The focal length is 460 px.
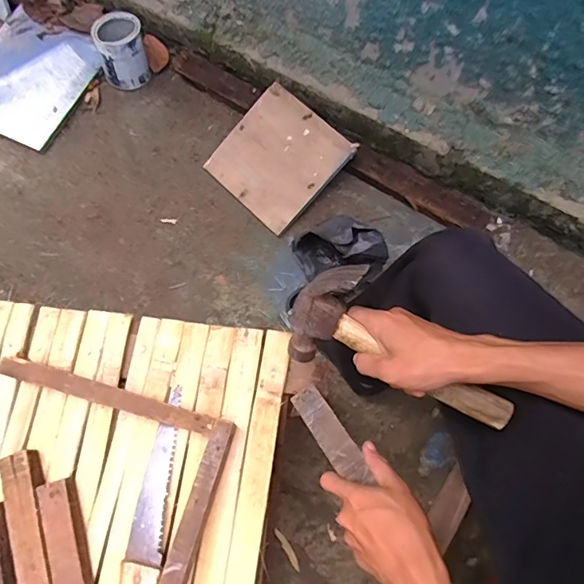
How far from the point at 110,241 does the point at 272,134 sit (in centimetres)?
42.6

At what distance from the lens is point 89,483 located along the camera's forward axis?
0.508 meters

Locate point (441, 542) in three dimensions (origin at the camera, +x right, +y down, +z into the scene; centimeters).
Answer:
(26.1, 43.6, 79.3)

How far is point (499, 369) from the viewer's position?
369 mm

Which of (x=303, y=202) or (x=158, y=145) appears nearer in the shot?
(x=303, y=202)

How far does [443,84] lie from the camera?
2.904 feet

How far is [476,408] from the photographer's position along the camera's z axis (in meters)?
0.407

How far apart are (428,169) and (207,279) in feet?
1.750

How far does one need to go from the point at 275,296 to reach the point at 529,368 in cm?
64.0

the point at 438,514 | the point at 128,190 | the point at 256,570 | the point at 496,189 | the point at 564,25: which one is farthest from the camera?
the point at 128,190

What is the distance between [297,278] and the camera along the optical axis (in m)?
0.958

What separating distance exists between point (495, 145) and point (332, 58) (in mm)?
385

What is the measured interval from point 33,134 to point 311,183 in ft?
2.196

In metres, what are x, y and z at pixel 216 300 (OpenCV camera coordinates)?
(-0.161, 0.018, 0.970)

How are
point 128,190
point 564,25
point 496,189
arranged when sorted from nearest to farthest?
point 564,25 → point 496,189 → point 128,190

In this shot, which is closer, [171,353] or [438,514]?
[171,353]

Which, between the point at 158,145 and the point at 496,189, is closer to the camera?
the point at 496,189

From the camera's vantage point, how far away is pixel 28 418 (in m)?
0.525

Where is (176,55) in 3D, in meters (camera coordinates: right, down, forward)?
(-0.283, -0.581, 1.118)

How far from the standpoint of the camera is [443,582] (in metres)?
0.352

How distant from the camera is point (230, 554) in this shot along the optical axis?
48.5 cm

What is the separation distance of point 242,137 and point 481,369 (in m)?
0.795

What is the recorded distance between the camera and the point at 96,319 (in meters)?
0.560
